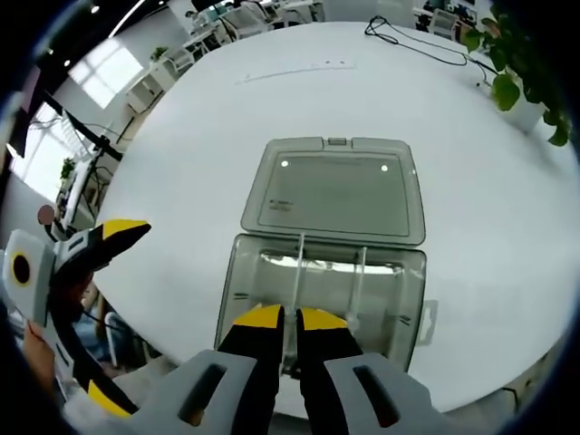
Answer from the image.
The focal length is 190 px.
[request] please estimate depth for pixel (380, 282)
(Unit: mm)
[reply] Roughly 158mm.
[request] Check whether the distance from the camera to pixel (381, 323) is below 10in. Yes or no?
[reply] Yes.
